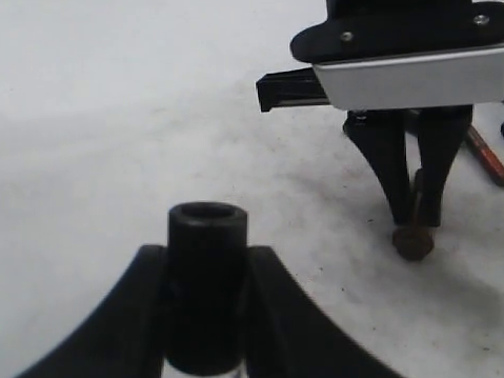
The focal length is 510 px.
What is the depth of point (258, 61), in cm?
47.1
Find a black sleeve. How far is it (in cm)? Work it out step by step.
Location: (207, 283)
Endpoints: (204, 376), (208, 202)
Size in the image = √((208 - 204)² + (376 - 202)²) = 174 px
Actual size ≈ 3.7 cm
Depth = focal length × actual size / size in the image = 510 × 3.7 / 174 = 10.8 cm
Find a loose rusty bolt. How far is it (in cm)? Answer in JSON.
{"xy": [484, 155], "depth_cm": 33.6}
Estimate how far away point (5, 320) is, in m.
0.27
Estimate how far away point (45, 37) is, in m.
0.54
